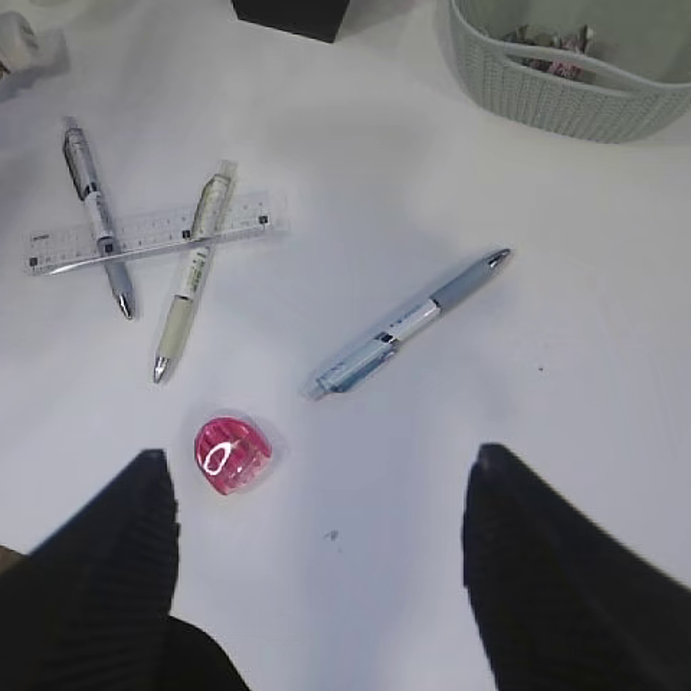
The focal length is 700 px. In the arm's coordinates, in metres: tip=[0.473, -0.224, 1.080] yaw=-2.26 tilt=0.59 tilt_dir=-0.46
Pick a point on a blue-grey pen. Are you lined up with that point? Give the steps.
Blue-grey pen: pixel (408, 324)
Where the gripper would land: (380, 432)
Gap right in the picture ≈ 0.018 m
Gap up in the picture ≈ 0.063 m
Picture right, in the arm's axes = (cos(yaw), sin(yaw)) = (cos(-2.26), sin(-2.26)) = (-0.636, -0.772)
Picture up, in the arm's axes = (-sin(yaw), cos(yaw)) = (0.772, -0.636)
Move = gap right * picture right + gap up * picture up = 0.018 * (-0.636, -0.772) + 0.063 * (0.772, -0.636) = (0.037, -0.054) m
New position = tip + move = (0.473, -0.224) + (0.037, -0.054) = (0.510, -0.278) m
Distance to move = sqrt(0.037^2 + (-0.054)^2) = 0.065 m
Lined up (within 0.02 m)? 0.065 >= 0.02, so no
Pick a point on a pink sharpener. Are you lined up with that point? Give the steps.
Pink sharpener: pixel (233, 455)
Where the gripper would land: (380, 432)
Gap right in the picture ≈ -0.082 m
Gap up in the picture ≈ -0.012 m
Picture right, in the arm's axes = (cos(yaw), sin(yaw)) = (cos(-2.26), sin(-2.26)) = (-0.636, -0.772)
Picture up, in the arm's axes = (-sin(yaw), cos(yaw)) = (0.772, -0.636)
Move = gap right * picture right + gap up * picture up = -0.082 * (-0.636, -0.772) + (-0.012) * (0.772, -0.636) = (0.043, 0.071) m
New position = tip + move = (0.473, -0.224) + (0.043, 0.071) = (0.516, -0.153) m
Distance to move = sqrt(0.043^2 + 0.071^2) = 0.083 m
Lined up (within 0.02 m)? 0.083 >= 0.02, so no
